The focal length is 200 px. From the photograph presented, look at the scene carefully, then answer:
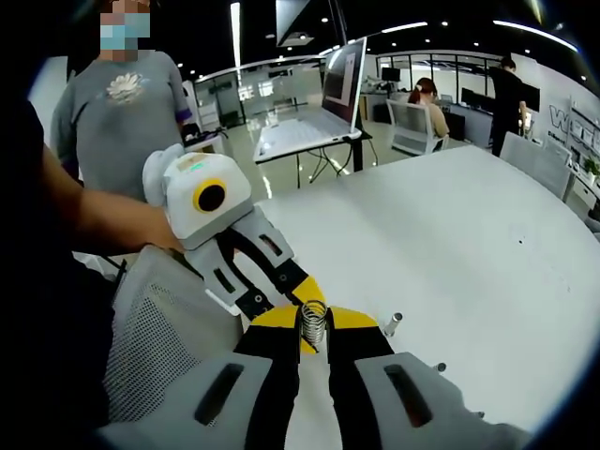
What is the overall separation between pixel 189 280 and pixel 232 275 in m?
0.151

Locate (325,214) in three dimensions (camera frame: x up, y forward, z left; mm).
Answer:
(17, 453, -41)

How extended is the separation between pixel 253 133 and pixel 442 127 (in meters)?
3.546

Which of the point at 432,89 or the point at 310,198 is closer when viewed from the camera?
the point at 310,198

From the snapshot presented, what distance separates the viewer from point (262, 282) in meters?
0.326

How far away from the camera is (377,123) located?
13.305 feet

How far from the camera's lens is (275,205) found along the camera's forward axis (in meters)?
0.513

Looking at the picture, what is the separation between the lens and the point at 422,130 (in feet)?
4.848

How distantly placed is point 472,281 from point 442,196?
0.896 feet

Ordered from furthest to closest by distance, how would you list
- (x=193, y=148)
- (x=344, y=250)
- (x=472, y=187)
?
(x=193, y=148)
(x=472, y=187)
(x=344, y=250)

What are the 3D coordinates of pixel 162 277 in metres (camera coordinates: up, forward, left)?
(-0.072, 0.196, 0.184)

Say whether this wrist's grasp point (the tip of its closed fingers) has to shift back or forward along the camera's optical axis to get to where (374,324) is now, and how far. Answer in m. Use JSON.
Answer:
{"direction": "back", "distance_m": 0.043}

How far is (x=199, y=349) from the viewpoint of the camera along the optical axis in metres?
0.186

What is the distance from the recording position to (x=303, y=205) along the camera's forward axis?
49.4 cm

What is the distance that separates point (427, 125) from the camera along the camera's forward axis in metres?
1.373

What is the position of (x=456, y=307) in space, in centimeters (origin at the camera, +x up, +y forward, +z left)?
(-13.1, 22.1, -22.7)

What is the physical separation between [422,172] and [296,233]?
45.7 cm

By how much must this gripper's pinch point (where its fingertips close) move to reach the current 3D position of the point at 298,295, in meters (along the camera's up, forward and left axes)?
(0.006, 0.017, 0.011)

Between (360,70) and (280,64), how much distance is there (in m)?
5.530

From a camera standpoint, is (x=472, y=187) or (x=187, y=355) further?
(x=472, y=187)

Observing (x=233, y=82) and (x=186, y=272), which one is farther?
(x=233, y=82)

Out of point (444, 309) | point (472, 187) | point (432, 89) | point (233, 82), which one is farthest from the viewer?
point (233, 82)

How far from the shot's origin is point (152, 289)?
171 millimetres

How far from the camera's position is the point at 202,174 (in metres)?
0.119

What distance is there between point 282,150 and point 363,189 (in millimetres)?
234

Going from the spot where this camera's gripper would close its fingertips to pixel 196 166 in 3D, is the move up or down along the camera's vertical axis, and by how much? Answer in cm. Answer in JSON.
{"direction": "up", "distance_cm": 10.0}

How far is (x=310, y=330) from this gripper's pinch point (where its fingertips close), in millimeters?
17
